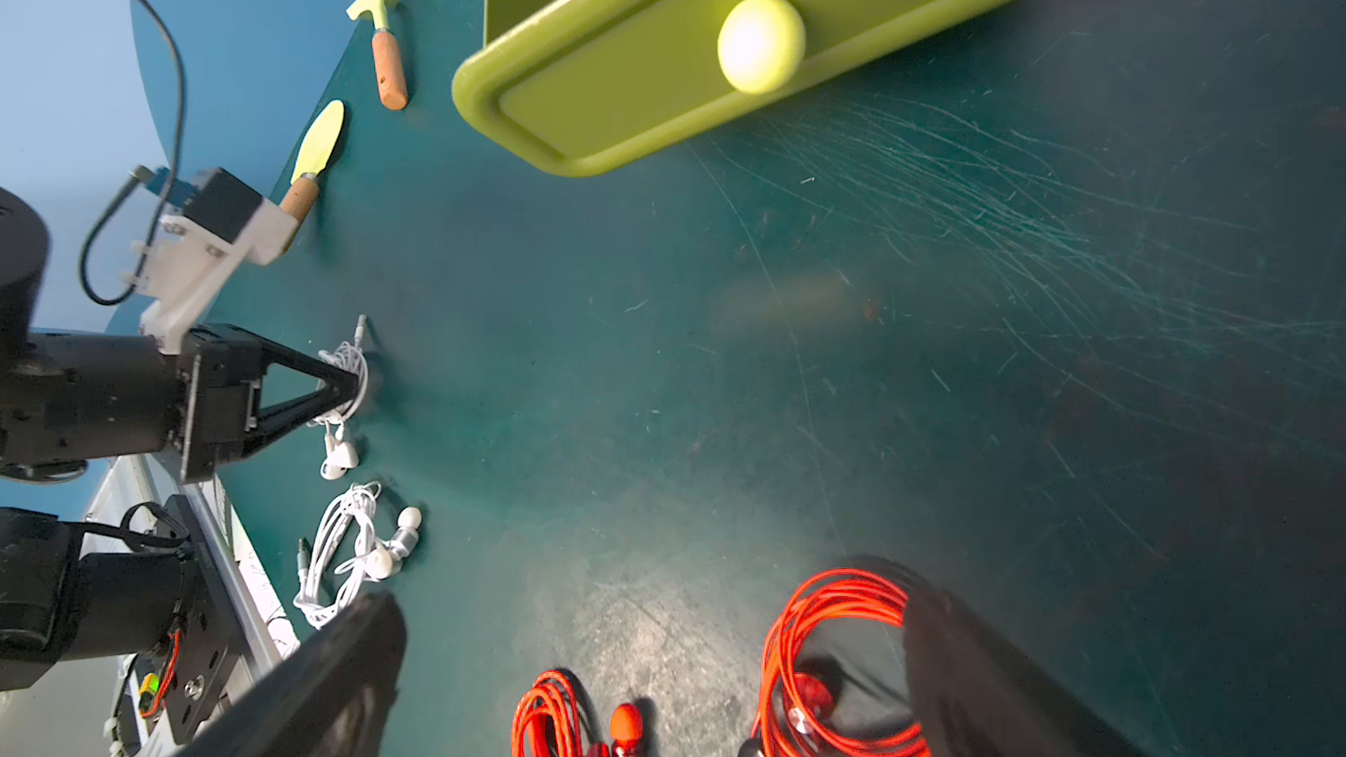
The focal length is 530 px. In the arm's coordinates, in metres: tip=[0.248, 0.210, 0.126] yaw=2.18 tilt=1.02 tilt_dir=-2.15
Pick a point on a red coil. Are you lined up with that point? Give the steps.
Red coil: pixel (841, 670)
Where the gripper would land if lowered straight down: (806, 623)
Gap right in the image ≈ 0.007 m
Gap up in the image ≈ -0.013 m
Image right, in the arm's axes = (cos(yaw), sin(yaw)) = (cos(2.18), sin(2.18)) = (-0.572, 0.820)
Image up, in the arm's axes = (-sin(yaw), cos(yaw)) = (-0.820, -0.572)
Move = gap right · image right + gap up · image up = 0.007 · (-0.572, 0.820) + (-0.013) · (-0.820, -0.572) = (0.007, 0.013) m
Target = tip + move = (0.248, 0.210) + (0.007, 0.013) = (0.255, 0.223) m
Distance to move = √(0.007² + 0.013²) = 0.015 m
Lined up (within 0.02 m)? 0.015 < 0.02, so yes
